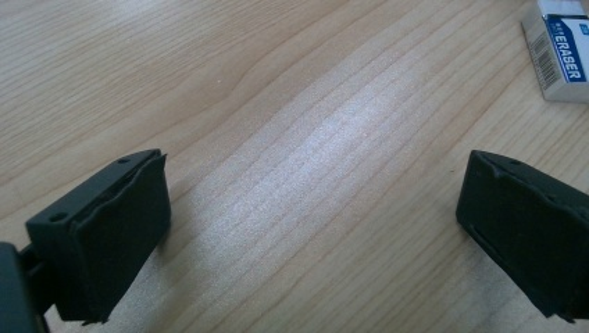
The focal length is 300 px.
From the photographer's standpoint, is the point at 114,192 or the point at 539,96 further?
the point at 539,96

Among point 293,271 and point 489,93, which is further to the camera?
point 489,93

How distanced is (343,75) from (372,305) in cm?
8.3

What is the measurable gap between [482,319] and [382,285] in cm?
3.0

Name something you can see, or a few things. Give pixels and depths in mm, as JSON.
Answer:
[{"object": "eraser", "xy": [561, 47], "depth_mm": 112}]

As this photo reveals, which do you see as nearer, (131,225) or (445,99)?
(131,225)

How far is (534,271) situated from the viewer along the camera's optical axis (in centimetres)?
6.5

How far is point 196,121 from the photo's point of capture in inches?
4.33

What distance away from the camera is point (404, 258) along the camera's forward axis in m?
0.093

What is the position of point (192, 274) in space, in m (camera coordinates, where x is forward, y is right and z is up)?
(0.090, -0.031, -0.032)

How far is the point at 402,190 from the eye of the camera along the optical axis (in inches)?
3.97

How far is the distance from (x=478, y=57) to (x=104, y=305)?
0.150 m

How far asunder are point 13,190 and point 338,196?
10.7cm

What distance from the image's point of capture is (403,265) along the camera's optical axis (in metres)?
0.092

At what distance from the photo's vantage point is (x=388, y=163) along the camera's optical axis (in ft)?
0.343

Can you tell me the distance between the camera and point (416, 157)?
0.105 metres

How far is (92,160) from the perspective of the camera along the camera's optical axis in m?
0.104

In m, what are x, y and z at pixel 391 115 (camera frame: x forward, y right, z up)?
(0.112, 0.036, 0.019)
